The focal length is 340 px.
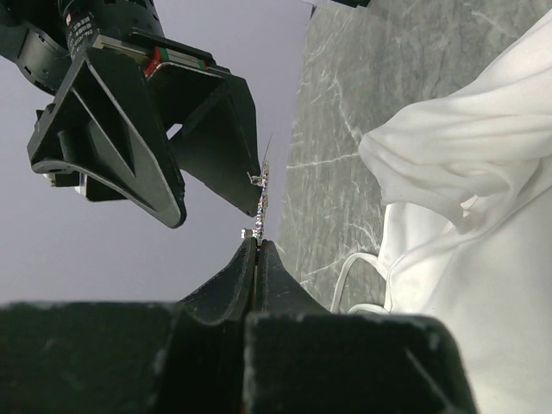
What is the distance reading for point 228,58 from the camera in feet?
2.196

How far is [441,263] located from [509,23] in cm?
15.6

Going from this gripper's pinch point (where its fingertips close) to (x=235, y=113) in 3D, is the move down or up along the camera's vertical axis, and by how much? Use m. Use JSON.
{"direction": "up", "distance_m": 0.070}

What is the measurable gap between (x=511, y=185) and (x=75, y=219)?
588 mm

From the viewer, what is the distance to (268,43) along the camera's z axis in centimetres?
69.8

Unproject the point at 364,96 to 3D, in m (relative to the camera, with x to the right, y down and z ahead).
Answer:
(0.103, -0.130, 0.388)

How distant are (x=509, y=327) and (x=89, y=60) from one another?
228 millimetres

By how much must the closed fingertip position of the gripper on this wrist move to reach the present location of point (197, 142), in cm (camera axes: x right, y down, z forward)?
(-4.2, -5.8, 5.7)

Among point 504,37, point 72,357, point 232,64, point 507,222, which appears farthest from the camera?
point 232,64

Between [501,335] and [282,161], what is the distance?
0.537m

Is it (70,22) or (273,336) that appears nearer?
(273,336)

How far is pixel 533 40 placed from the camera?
6.42 inches

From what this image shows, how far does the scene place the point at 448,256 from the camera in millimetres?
212

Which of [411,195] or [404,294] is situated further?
[404,294]

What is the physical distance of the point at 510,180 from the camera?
152mm

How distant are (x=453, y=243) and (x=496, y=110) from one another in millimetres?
85

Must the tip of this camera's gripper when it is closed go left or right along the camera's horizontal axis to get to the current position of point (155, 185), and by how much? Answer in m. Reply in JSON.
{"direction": "left", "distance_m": 0.044}

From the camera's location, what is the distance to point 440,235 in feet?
0.742

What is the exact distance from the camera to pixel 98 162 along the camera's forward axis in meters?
0.171

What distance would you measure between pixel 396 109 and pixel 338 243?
15.2 cm

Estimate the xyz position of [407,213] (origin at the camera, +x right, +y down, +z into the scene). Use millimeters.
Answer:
(105, 3, 267)

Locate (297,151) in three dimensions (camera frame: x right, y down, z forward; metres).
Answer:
(0.041, -0.103, 0.601)

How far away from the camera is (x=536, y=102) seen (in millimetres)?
139

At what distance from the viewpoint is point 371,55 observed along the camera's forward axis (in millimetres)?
391

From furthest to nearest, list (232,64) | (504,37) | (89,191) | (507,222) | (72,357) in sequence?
(232,64) > (89,191) > (504,37) > (507,222) > (72,357)

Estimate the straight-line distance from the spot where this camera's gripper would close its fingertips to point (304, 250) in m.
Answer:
0.333

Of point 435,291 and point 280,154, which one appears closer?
point 435,291
